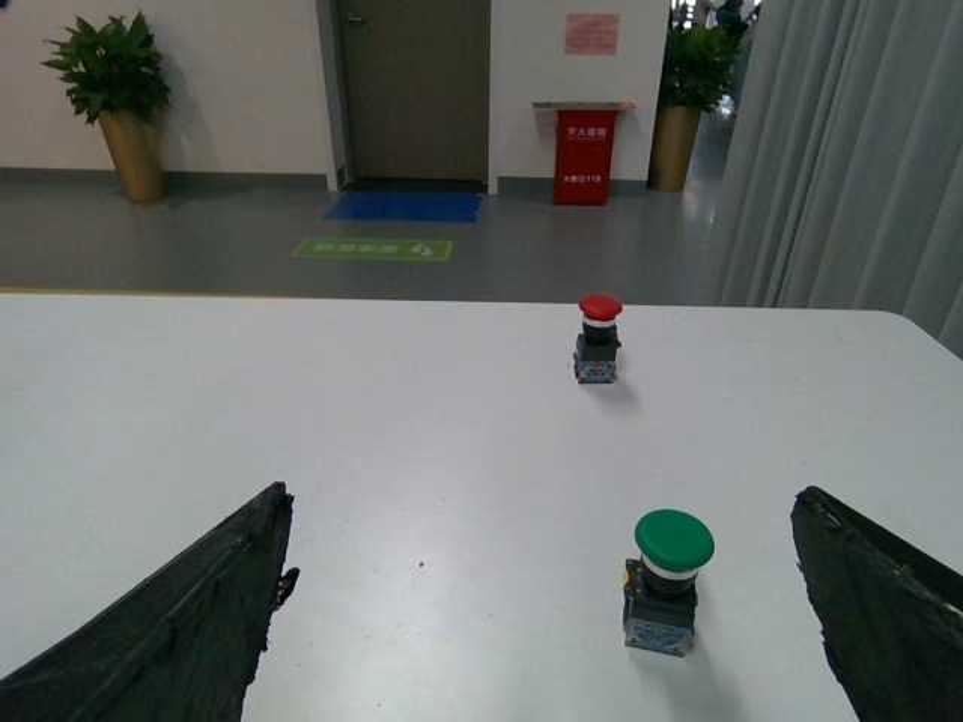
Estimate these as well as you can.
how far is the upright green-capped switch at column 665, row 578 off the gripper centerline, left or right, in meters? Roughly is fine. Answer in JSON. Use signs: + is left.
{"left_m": -0.08}
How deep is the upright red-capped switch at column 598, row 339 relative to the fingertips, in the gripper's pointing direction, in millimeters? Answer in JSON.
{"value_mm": 393}
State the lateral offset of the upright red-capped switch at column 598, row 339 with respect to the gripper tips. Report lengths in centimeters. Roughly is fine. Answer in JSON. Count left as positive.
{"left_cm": -9}
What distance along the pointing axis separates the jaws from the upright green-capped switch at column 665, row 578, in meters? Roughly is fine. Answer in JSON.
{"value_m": 0.12}
